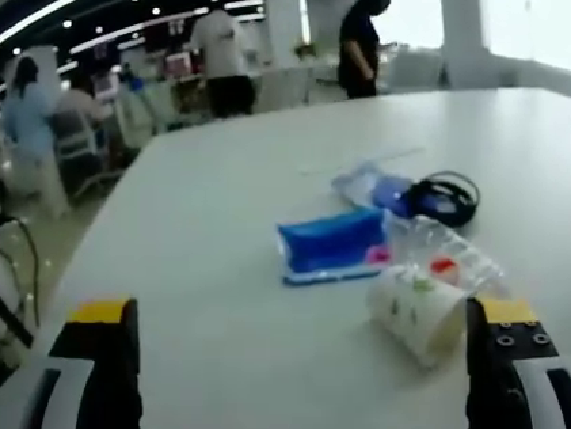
Input: Of the two, the spot at [72, 197] and the spot at [217, 219], which one is farther back?
Output: The spot at [72, 197].
Input: Depth reading at the spot at [276, 331]?
Output: 26.5 cm.
Input: If I'm looking through this camera, how far away is the spot at [399, 274]?
Output: 23.2 cm.
Input: From where the camera is, is the spot at [284, 46] the more distant one compared to the spot at [147, 234]? (Y/N)
Output: Y.
Input: Distance of the spot at [141, 363] from the lens?
Output: 23.7 cm.
Input: Estimate the distance that separates the spot at [141, 363] and the spot at [399, 274].
Output: 26.2 cm.
